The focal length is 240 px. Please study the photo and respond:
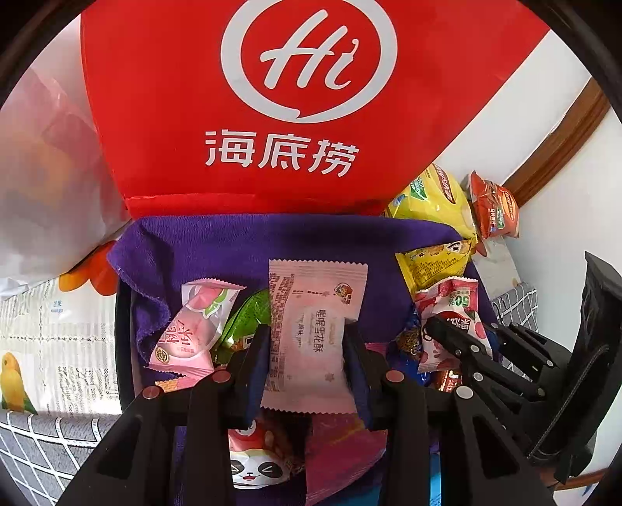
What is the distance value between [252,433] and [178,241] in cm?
13.9

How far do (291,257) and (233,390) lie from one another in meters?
0.14

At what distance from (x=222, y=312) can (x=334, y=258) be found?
114 mm

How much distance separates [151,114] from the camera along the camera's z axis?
0.272ft

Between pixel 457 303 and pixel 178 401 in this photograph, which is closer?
pixel 178 401

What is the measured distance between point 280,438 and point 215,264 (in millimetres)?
132

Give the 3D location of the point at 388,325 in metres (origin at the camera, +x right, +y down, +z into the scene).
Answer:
(0.073, 0.049, 0.201)

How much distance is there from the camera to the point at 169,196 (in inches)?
5.57

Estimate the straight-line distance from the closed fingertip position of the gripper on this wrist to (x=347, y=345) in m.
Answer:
0.04

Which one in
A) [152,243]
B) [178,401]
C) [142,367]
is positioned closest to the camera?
[178,401]

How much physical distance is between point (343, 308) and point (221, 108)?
11.8 centimetres

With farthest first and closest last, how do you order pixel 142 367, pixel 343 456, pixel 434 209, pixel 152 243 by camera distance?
pixel 434 209, pixel 152 243, pixel 142 367, pixel 343 456

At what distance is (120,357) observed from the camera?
0.342ft

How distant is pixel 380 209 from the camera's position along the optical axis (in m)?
0.20

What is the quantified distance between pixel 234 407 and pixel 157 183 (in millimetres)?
141

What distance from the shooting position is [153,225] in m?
0.14

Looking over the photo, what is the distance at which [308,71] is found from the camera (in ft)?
0.28

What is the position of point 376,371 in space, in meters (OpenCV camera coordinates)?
(0.025, 0.036, 0.078)

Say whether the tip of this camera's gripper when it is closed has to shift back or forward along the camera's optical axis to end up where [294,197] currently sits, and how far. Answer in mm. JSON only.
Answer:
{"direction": "forward", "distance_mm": 38}

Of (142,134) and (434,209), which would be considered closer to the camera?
(142,134)

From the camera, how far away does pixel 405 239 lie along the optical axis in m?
0.23

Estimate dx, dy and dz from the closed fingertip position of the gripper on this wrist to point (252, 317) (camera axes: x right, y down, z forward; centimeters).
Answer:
(-3.2, -0.7, 0.7)

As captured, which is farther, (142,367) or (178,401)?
(142,367)

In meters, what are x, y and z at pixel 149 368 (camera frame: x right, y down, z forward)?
(-0.103, 0.064, 0.122)

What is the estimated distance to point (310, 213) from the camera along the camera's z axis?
0.611ft

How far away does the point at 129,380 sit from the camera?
0.343ft

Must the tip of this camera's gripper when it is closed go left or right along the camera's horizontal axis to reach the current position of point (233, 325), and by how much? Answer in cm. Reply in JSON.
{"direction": "left", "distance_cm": 4.3}
